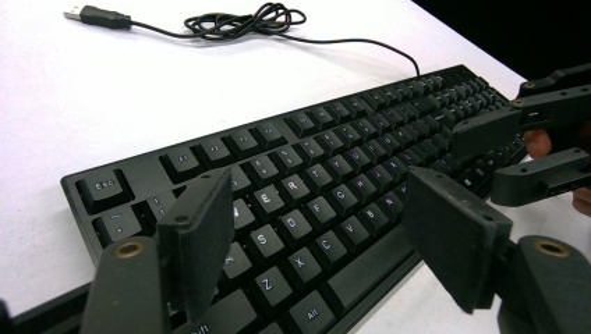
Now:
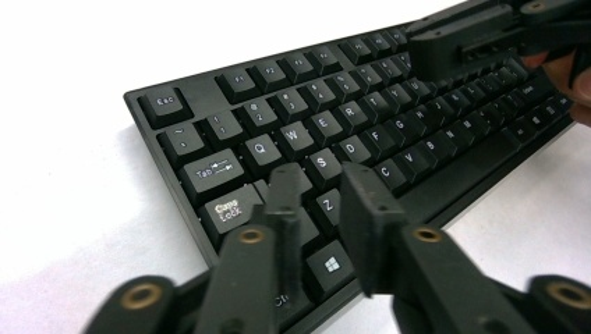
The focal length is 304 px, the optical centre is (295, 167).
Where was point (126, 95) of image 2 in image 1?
[63, 179]
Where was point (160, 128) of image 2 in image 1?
[97, 213]
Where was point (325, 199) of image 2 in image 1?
[264, 278]
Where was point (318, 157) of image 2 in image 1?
[259, 234]
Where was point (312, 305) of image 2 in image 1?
out of view
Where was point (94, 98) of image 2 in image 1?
[31, 179]
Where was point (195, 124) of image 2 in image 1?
[135, 206]
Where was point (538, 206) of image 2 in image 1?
hidden
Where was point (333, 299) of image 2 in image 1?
out of view
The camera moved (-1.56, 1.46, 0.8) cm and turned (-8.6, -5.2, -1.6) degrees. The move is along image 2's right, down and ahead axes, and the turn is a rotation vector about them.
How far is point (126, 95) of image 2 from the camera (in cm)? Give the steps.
In image 1: (63, 179)
Lens distortion: small
Without the rotation = (63, 179) rotated by (8.6, 5.2, 1.6) degrees = (103, 128)
Disparity in y = 128 - 95 = 33 px
Pixels from centre = 128 - 167 = -39 px
Depth = (focal length · move down - pixels from centre · move ahead) / disparity = (304 · 1.46 - (-39) · 0.8) / 33 = (443.84 - (-31.2)) / 33 = 475.04 / 33 = 14.4 cm
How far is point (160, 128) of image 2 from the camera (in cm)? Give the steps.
In image 1: (97, 213)
Lens distortion: small
Without the rotation = (97, 213) rotated by (8.6, 5.2, 1.6) degrees = (135, 161)
Disparity in y = 161 - 128 = 33 px
Pixels from centre = 161 - 167 = -6 px
Depth = (focal length · move down - pixels from centre · move ahead) / disparity = (304 · 1.46 - (-6) · 0.8) / 33 = (443.84 - (-4.8)) / 33 = 448.64 / 33 = 13.6 cm
